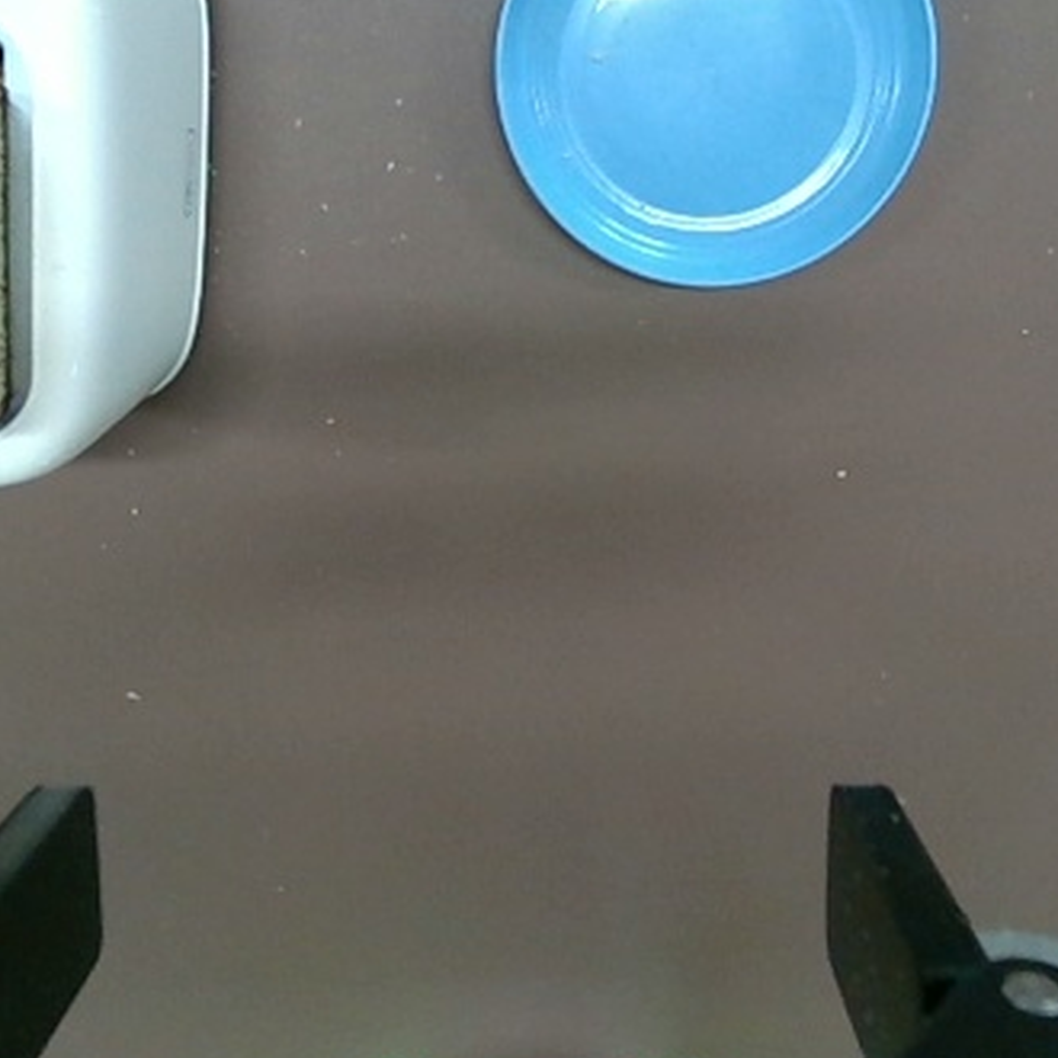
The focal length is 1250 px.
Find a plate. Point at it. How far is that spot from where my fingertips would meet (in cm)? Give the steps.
Where the fingertips would meet: at (469, 813), depth ≈ 16.4 cm
Plate: at (716, 24), depth ≈ 56.7 cm
Forward = object depth - fingertip depth = 56.7 - 16.4 = 40.3 cm
Right of the fingertips ≈ 8.8 cm
Down from the fingertips ≈ -20.9 cm
Straight-line distance = √(forward² + right² + down²) = √(40.3² + 8.8² + (-20.9)²) = 46.2 cm
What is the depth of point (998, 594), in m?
0.65
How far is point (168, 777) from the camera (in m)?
0.65
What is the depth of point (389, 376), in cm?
60.6
